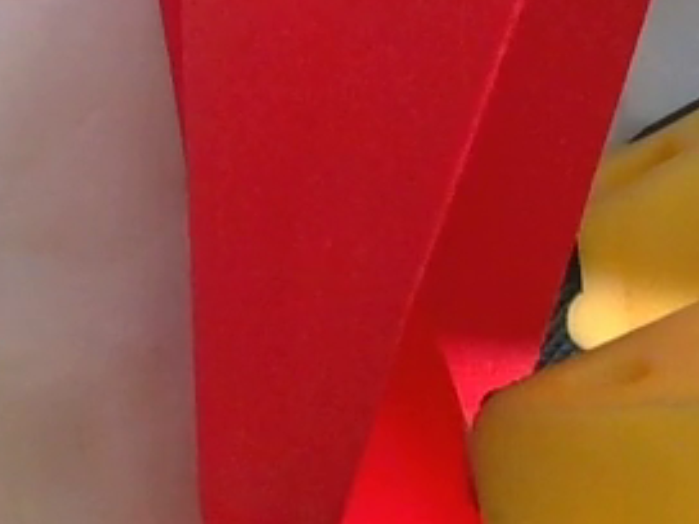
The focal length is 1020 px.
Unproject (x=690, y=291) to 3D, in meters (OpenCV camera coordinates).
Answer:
(0.040, 0.003, 0.121)

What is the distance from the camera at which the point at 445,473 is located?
0.392ft

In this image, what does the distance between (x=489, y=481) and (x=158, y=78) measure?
0.053m

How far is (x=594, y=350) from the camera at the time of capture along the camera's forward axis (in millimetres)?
85

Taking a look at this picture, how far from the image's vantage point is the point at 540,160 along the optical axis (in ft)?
0.370

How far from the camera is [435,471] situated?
119 mm

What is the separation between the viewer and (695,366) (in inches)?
2.88

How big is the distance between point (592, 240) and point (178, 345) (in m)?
0.050

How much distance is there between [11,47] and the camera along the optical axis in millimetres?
97

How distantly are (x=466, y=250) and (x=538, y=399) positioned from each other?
0.115 feet

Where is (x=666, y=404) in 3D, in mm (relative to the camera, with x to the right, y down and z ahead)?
(21, 10, 69)

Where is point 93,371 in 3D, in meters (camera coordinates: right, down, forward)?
(-0.027, 0.012, 0.106)

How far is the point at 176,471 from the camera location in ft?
0.369

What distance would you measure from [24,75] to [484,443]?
0.056 metres

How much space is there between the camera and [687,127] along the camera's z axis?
0.429 feet

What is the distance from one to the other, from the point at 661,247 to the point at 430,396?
0.105 ft

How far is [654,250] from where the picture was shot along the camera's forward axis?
0.120m
